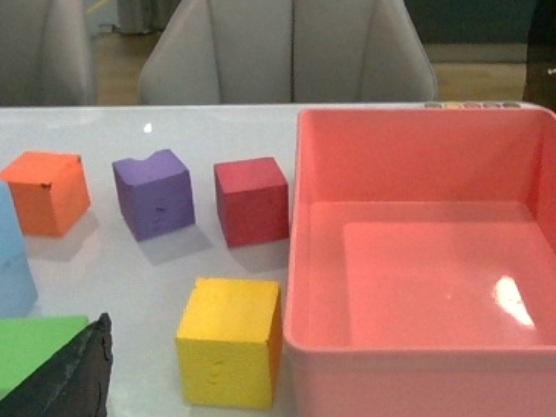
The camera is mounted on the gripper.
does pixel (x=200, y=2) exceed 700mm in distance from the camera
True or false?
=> true
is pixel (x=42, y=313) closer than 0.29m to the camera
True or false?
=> false
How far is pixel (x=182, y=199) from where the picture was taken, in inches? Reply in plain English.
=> The z-distance from the camera to pixel (x=182, y=199) is 23.3in.
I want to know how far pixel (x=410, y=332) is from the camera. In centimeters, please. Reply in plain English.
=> Pixel (x=410, y=332) appears at a camera distance of 47.5cm.
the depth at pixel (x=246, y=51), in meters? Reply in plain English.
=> The z-distance from the camera to pixel (x=246, y=51) is 1.062m.
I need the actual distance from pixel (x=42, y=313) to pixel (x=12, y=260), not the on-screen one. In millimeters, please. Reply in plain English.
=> distance from pixel (x=42, y=313) to pixel (x=12, y=260) is roughly 57mm
